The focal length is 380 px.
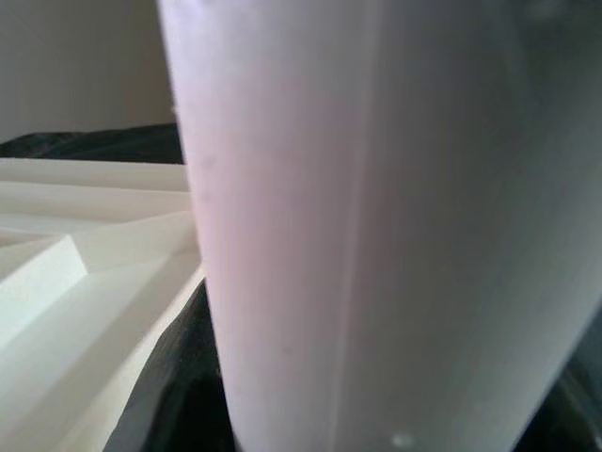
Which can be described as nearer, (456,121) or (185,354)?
(456,121)

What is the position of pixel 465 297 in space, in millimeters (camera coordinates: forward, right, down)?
(50, 21, 10)

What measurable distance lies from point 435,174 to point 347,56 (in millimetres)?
16

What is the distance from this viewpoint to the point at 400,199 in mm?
45

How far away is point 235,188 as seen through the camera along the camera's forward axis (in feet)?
0.167

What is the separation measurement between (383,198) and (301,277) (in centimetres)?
1.6

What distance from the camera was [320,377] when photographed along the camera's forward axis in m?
0.058

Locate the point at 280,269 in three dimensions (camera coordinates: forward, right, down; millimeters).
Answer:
(52, -3, 7)

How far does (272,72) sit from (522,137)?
0.094ft

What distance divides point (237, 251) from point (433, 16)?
37mm

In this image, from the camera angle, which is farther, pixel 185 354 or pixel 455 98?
pixel 185 354

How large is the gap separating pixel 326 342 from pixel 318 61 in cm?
3.7

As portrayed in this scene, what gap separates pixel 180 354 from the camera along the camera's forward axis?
62 mm

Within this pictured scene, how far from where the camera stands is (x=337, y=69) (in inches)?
1.61

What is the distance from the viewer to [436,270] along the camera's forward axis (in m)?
0.048

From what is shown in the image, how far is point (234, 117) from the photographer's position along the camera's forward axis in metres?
0.047

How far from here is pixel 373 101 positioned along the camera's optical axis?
1.62 inches

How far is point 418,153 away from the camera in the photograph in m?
0.042

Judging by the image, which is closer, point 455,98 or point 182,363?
point 455,98

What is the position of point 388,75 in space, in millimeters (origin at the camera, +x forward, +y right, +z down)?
(40, 9, -15)
